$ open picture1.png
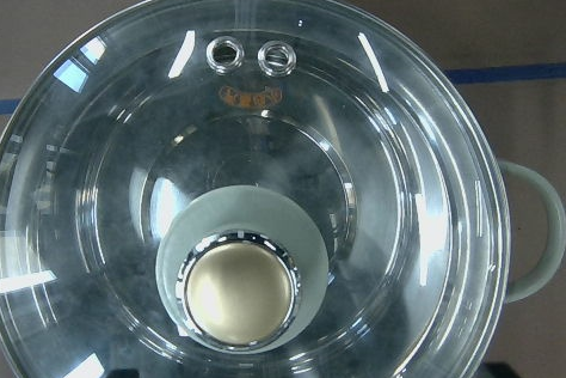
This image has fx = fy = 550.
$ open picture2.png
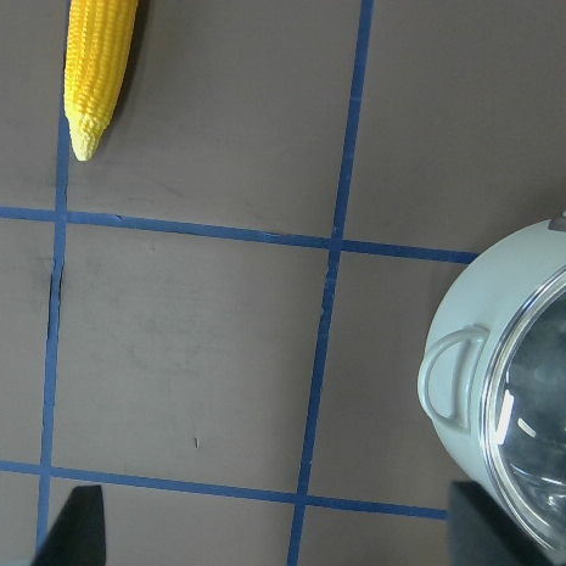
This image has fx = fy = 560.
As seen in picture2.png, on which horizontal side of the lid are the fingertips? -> left
